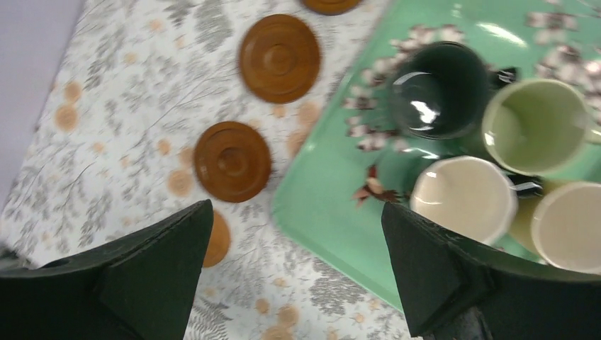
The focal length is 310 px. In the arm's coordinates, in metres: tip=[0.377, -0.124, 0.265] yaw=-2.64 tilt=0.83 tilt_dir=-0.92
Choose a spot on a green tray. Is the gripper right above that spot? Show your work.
Green tray: at (336, 229)
Spot straight below the gripper: (331, 177)
Offset right in the image: about 0.007 m
Offset up in the image: about -0.069 m
Image right, in the arm's axes = (cos(yaw), sin(yaw)) = (cos(-2.64), sin(-2.64)) = (-0.877, -0.481)
Image up, in the arm's axes = (-sin(yaw), cos(yaw)) = (0.481, -0.877)
Move = offset right * image right + offset up * image up = 0.007 * (-0.877, -0.481) + (-0.069) * (0.481, -0.877) = (-0.039, 0.057) m
Goal = tip + move = (0.377, -0.124) + (-0.039, 0.057) = (0.338, -0.067) m
Length of the move = sqrt((-0.039)^2 + 0.057^2) = 0.069 m
Lined up (within 0.02 m)? 0.069 >= 0.02, so no
